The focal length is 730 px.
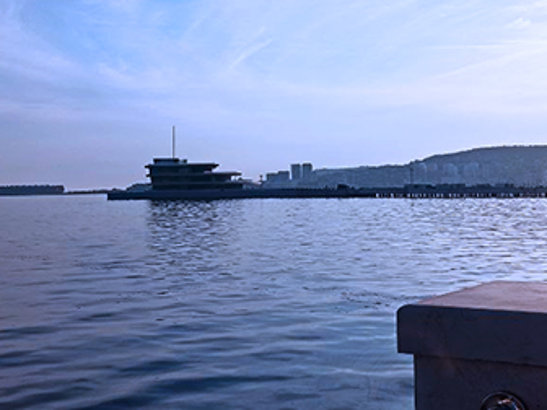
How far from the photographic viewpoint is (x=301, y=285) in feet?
82.8

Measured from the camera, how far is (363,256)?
35646mm

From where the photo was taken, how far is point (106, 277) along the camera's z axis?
99.1 ft

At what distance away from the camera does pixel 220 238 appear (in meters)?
55.1

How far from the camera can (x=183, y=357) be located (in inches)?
573

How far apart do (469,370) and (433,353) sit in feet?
0.45

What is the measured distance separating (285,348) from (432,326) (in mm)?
12536

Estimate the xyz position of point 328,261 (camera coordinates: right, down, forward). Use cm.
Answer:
(252, 258, 3376)

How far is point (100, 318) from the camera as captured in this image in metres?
19.7

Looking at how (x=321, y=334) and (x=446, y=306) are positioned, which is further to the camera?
(x=321, y=334)

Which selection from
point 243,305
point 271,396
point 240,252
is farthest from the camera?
point 240,252

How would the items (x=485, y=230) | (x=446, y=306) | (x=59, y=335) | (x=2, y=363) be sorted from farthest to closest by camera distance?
(x=485, y=230), (x=59, y=335), (x=2, y=363), (x=446, y=306)

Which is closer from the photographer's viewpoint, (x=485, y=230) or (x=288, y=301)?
(x=288, y=301)

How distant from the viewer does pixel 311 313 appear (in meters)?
19.4

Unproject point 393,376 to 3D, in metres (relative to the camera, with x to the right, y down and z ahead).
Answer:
(2.06, 2.95, 12.71)

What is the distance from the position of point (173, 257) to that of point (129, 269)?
224 inches

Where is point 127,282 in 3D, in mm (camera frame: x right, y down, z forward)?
(-5563, 2946, 28093)

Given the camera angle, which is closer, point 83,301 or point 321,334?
point 321,334

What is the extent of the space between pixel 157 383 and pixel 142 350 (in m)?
2.79

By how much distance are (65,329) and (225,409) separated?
837 centimetres

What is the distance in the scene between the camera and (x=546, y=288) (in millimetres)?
3122

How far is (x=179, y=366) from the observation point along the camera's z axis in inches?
542

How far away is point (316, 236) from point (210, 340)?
127 ft
